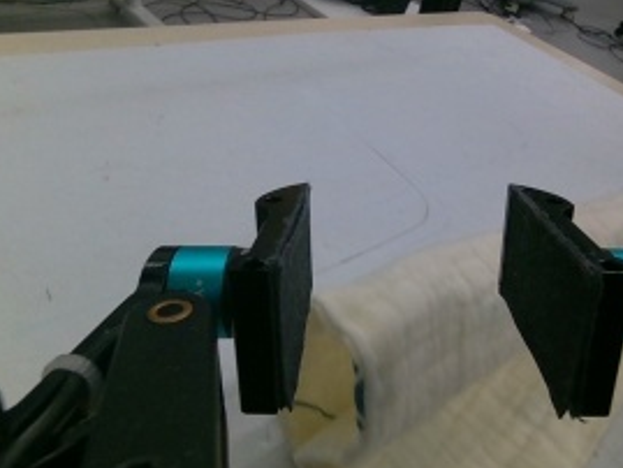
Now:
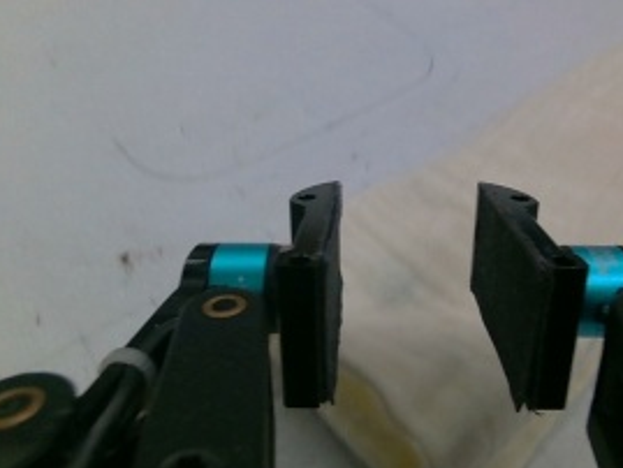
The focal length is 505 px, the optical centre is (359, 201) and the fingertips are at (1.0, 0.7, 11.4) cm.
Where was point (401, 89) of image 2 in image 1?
[403, 231]
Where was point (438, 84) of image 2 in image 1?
[433, 229]
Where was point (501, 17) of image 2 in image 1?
[482, 172]
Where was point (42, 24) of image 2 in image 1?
[94, 138]
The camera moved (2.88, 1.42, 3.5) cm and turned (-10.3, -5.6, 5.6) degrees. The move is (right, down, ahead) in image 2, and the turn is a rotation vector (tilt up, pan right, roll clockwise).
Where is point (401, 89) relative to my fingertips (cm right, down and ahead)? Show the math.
Same point in image 1: (403, 231)
Lens distortion: small
Corrected for the turn = (403, 231) rotated by (10.3, 5.6, -5.6) degrees = (452, 133)
Shift in x = 452 − 401 = 51 px
Pixels from centre = 452 − 359 = 93 px
Depth = (focal length × move right − pixels from centre × move ahead) / shift = (505 × 2.88 − 93 × 3.5) / 51 = (1454.4 − 325.5) / 51 = 1128.9 / 51 = 22.1 cm
Right of the camera = (x − centre x) × depth / focal length = (401 − 359) × 22.1 / 505 = 1.8 cm
Down from the camera = (y − centre y) × depth / focal length = (89 − 201) × 22.1 / 505 = -4.9 cm
Offset = (right, down, depth) − fingertips = (1.8, -4.9, 22.1) − (1.0, 0.7, 11.4) = (0.8, -5.6, 10.7) cm
Between the fingers? no
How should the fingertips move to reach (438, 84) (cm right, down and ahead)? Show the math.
Same point in image 1: (433, 229)
Lens distortion: small
Corrected for the turn = (433, 229) rotated by (10.3, 5.6, -5.6) degrees = (483, 128)
Shift in x = 483 − 438 = 45 px
Pixels from centre = 483 − 359 = 124 px
Depth = (focal length × move right − pixels from centre × move ahead) / shift = (505 × 2.88 − 124 × 3.5) / 45 = (1454.4 − 434) / 45 = 1020.4 / 45 = 22.7 cm
Right of the camera = (x − centre x) × depth / focal length = (438 − 359) × 22.7 / 505 = 3.6 cm
Down from the camera = (y − centre y) × depth / focal length = (84 − 201) × 22.7 / 505 = -5.3 cm
Offset = (right, down, depth) − fingertips = (3.6, -5.3, 22.7) − (1.0, 0.7, 11.4) = (2.6, -6.0, 11.3) cm
Between the fingers? no
